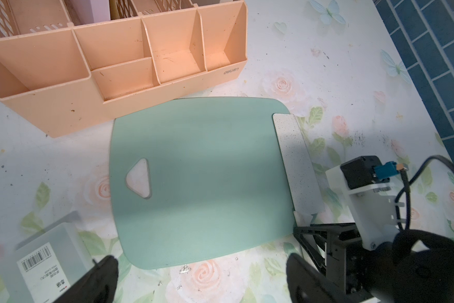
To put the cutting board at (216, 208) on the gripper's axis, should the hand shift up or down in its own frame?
down
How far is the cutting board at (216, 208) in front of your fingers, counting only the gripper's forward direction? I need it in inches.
5.8 inches
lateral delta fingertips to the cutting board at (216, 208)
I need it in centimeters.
2.0 centimeters to the right
